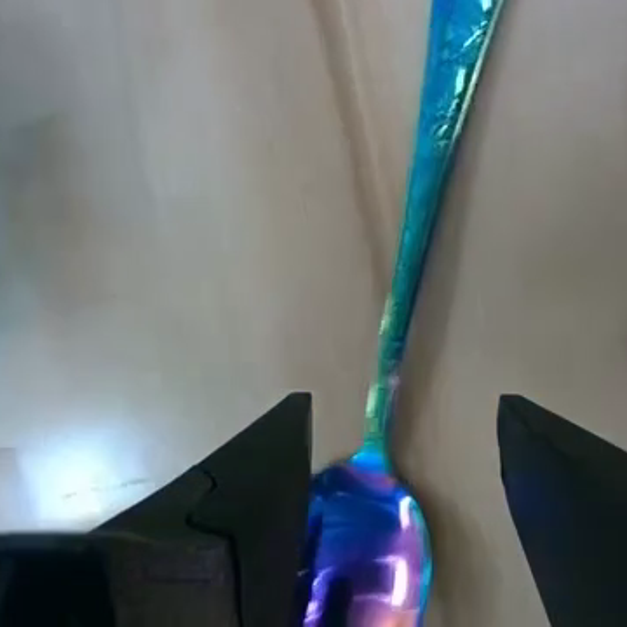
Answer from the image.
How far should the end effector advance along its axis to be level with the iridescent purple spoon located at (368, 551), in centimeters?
1.4 centimeters
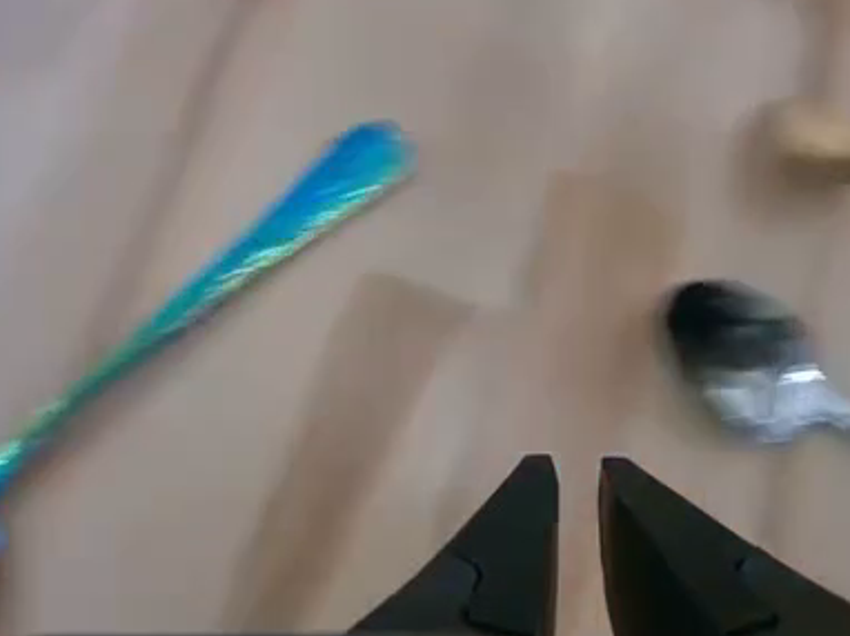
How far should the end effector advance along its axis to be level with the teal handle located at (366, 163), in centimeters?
11.6 centimeters
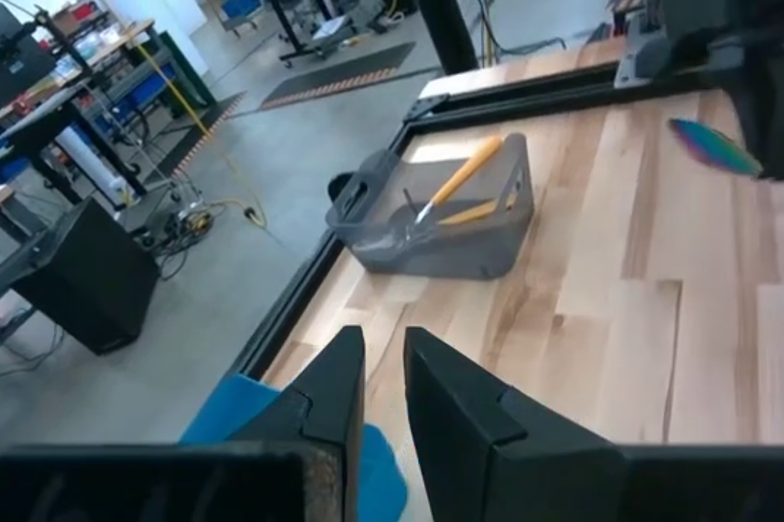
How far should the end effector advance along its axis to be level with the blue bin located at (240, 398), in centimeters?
26.2 centimeters
